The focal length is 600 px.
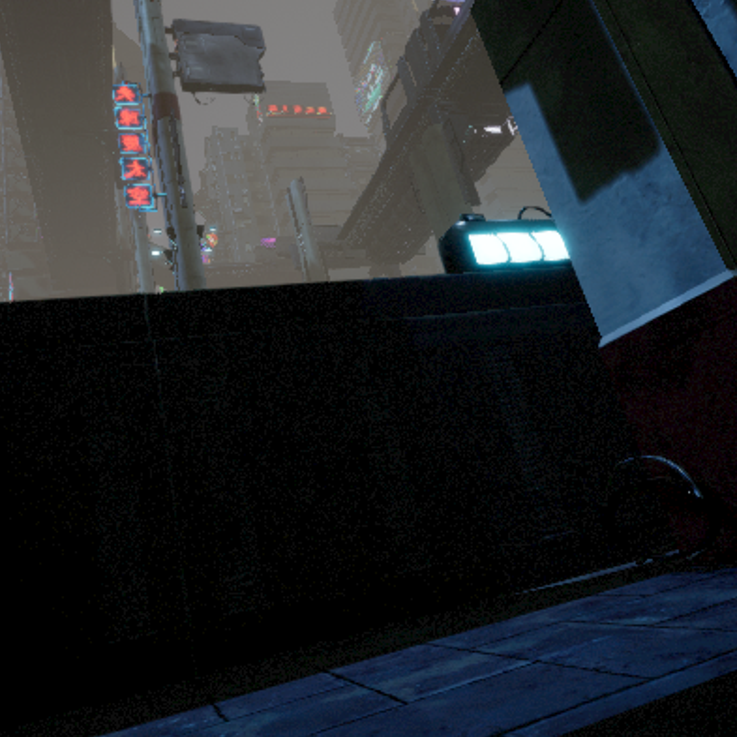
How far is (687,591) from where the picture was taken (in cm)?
245

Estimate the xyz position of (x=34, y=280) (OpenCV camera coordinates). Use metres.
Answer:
(-32.39, -8.56, 54.47)

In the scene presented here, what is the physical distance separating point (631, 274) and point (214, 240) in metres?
71.1

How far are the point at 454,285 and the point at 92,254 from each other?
52320mm

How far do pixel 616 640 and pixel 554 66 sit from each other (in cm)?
292

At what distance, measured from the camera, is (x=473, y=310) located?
4.16 metres

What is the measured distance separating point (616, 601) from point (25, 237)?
6498 centimetres

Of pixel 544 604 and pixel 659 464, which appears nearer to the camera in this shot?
pixel 544 604

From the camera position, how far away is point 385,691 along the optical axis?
6.00 feet

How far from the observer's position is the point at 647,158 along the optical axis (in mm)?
2959

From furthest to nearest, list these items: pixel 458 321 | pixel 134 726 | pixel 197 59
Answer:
pixel 197 59 > pixel 458 321 > pixel 134 726

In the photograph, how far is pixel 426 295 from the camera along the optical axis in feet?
13.3

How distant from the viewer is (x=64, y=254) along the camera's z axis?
4953 cm

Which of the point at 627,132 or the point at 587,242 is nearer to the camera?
the point at 627,132

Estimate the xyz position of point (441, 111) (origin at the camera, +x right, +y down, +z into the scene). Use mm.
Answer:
(2948, -10753, 24887)

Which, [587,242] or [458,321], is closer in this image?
[587,242]

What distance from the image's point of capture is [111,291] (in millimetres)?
57954

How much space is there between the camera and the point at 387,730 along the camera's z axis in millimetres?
1453

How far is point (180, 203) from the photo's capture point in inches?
721

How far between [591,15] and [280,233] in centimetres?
6685

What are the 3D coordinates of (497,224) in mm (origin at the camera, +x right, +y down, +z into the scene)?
(938, -1084, 4533)

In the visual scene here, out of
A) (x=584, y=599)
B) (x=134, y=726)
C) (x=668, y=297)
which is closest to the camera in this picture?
(x=134, y=726)

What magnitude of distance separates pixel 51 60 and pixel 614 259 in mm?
37887
